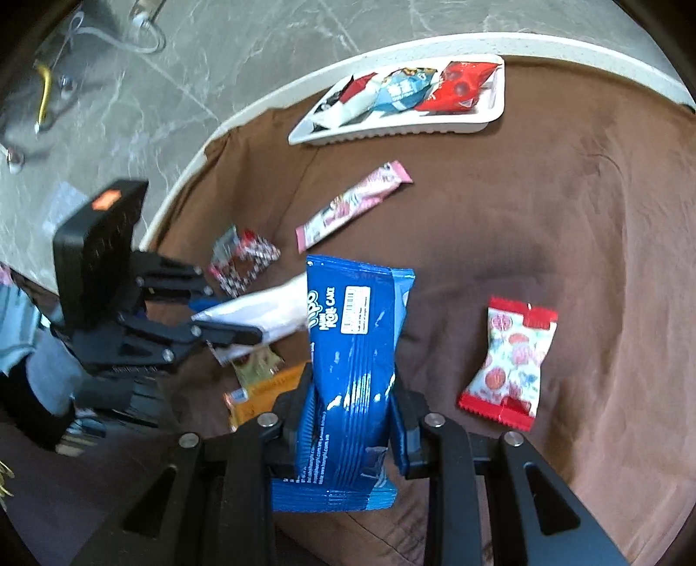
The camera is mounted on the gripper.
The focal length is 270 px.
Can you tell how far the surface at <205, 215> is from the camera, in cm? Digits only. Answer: 42.8
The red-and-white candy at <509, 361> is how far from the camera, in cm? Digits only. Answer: 12.0
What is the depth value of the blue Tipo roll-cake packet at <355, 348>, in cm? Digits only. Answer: 10.6
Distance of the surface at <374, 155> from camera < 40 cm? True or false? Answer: true
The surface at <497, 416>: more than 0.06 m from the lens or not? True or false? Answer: true
